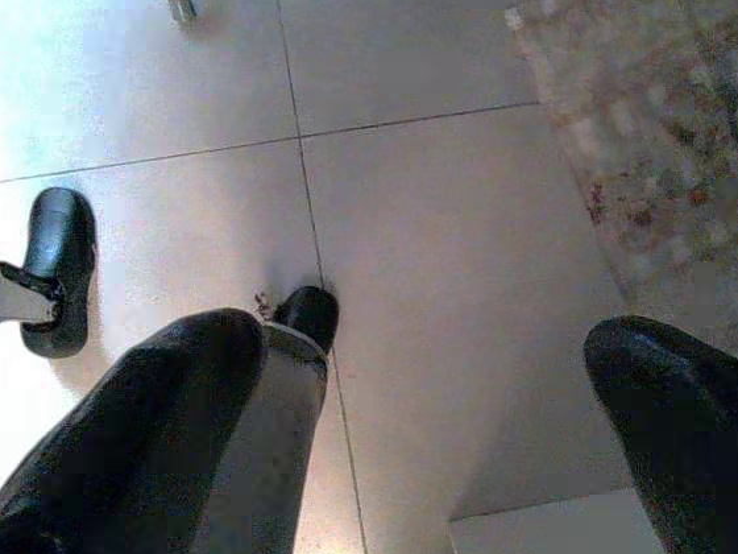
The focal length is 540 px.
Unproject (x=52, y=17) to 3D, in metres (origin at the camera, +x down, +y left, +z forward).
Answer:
(-0.291, 0.356, 0.599)

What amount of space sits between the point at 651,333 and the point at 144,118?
0.632 metres

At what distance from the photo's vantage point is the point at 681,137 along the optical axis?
649 mm

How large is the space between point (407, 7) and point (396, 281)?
318 millimetres

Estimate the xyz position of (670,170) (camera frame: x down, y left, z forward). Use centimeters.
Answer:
(-13.2, -37.5, 65.0)

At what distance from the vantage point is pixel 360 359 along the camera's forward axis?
62.8 centimetres

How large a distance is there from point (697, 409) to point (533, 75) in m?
0.638

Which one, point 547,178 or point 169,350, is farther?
point 547,178

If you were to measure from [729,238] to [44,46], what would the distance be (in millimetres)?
851

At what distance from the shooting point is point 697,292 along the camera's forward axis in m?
0.662

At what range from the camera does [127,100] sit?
605mm

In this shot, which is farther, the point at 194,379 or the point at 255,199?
the point at 255,199

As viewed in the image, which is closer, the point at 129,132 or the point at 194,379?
the point at 194,379

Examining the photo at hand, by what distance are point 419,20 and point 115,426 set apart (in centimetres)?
64.1

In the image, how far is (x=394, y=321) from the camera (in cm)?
62.7

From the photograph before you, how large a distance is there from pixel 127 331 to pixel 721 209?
0.741 meters

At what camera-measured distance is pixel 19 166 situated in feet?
1.989

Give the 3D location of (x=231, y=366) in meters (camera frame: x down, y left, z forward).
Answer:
(0.015, 0.023, 0.089)

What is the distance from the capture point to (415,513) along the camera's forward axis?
0.651 meters

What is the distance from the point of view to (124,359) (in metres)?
0.076

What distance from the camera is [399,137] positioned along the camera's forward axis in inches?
24.30
